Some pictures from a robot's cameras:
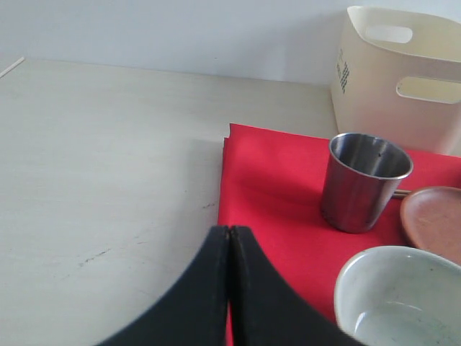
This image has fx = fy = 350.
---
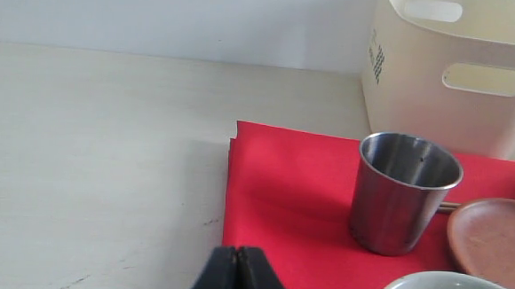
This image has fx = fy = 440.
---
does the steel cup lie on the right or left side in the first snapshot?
right
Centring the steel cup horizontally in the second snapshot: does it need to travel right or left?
left
